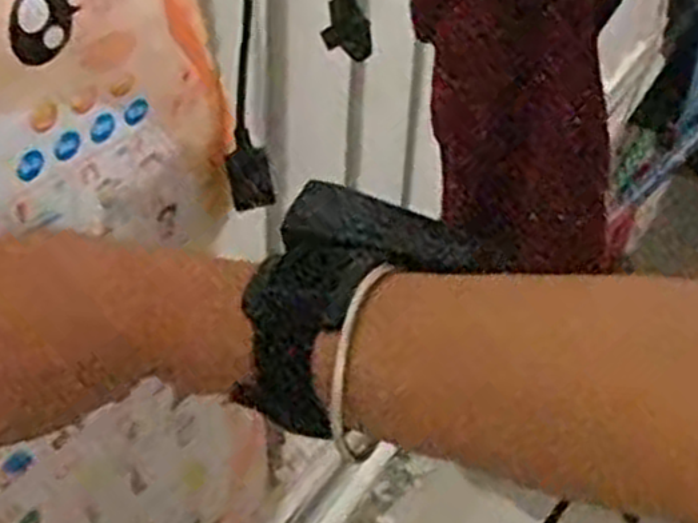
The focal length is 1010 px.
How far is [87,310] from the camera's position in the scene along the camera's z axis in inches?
14.39

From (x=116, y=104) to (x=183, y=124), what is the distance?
50 mm

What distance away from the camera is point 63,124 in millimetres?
455

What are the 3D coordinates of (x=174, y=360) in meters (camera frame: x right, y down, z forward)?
(-0.059, 0.034, 0.376)

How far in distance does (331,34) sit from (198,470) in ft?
0.960

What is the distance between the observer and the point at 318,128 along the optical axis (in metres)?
0.662

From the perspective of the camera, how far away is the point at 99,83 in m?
0.461

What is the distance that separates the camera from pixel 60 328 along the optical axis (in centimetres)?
36.4

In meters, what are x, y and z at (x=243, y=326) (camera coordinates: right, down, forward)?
(-0.036, 0.022, 0.378)

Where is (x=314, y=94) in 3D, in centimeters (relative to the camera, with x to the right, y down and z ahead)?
(-2.0, -10.8, 65.0)

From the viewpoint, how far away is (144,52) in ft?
1.559

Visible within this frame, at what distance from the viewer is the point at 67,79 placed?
44.4 cm

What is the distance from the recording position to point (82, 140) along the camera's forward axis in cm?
46.9

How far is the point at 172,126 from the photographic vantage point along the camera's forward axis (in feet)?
1.693
